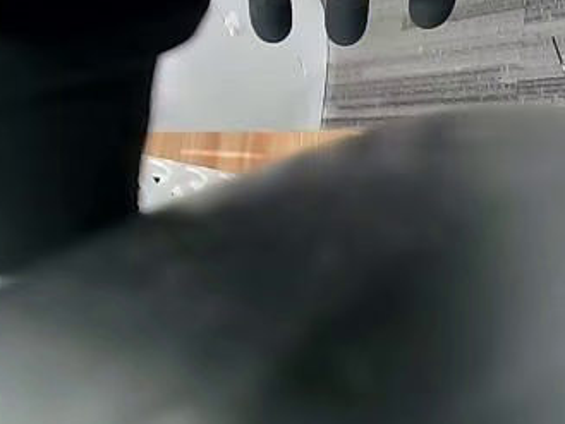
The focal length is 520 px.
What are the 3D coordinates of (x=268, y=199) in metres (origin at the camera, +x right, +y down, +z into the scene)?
(-0.002, -0.002, 0.095)

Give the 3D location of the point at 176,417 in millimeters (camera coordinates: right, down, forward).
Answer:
(-13, 25, 67)

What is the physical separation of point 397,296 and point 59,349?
0.053m

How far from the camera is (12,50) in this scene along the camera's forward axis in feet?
0.164

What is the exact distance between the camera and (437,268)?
3.79 inches

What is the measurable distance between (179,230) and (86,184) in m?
0.020

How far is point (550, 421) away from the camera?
90mm

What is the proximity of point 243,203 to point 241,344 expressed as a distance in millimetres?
26

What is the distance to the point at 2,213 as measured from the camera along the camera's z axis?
0.061m

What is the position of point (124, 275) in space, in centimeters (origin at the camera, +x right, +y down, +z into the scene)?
(-2.1, 0.8, 7.4)

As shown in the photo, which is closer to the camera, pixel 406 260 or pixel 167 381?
pixel 167 381

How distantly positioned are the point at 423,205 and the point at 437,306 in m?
0.023

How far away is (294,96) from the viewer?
1.025 m

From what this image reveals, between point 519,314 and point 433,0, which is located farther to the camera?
point 433,0

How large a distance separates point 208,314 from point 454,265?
4.9 centimetres

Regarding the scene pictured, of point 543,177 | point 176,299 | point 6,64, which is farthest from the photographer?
point 543,177

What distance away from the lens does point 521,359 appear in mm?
96

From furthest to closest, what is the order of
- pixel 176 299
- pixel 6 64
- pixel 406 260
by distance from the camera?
pixel 406 260 > pixel 176 299 > pixel 6 64

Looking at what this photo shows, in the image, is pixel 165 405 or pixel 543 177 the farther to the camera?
pixel 543 177

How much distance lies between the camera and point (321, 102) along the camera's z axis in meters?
1.087

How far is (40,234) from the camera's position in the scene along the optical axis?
0.213ft

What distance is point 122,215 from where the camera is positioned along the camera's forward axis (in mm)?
73
